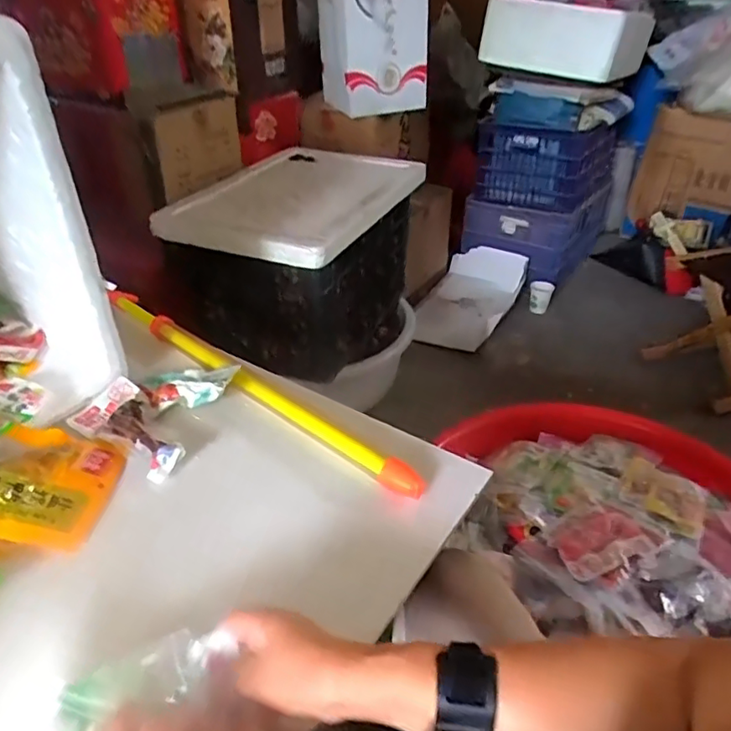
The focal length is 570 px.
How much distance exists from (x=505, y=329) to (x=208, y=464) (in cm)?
124.9

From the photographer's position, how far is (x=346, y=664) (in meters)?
0.357

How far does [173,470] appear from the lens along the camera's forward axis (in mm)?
588

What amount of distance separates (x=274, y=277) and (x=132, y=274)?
0.518 m

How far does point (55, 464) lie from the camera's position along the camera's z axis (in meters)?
0.573

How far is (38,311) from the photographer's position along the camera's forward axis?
28.43 inches

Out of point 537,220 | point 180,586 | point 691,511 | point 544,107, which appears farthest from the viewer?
point 537,220

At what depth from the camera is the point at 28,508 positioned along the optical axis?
0.528 metres

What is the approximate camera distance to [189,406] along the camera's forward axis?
66.6 centimetres

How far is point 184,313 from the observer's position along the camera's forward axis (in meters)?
1.408

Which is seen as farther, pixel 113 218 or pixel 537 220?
pixel 537 220

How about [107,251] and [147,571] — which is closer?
[147,571]

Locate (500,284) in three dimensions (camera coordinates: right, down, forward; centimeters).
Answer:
(46.3, -27.8, 197.8)

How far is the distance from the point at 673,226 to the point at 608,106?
471mm

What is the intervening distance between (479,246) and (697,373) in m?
0.770

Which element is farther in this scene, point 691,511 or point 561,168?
point 561,168

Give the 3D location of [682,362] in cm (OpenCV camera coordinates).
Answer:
(86.9, -0.8, 157.4)

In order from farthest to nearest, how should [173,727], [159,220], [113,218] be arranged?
1. [113,218]
2. [159,220]
3. [173,727]

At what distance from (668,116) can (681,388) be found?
1.112 metres

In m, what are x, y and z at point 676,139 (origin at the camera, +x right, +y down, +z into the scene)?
(1.171, -0.849, 2.161)

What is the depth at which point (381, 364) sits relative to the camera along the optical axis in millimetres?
1343

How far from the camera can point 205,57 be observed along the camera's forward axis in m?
1.380

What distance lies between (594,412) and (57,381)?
36.38 inches
